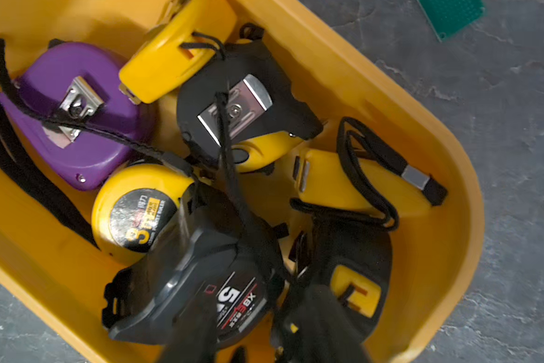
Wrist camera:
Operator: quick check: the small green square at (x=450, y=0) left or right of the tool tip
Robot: right
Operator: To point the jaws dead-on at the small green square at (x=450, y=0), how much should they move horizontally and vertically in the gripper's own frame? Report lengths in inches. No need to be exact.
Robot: right: 4 in; up: 3 in
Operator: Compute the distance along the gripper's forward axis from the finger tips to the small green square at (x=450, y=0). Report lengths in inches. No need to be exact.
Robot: 5 in
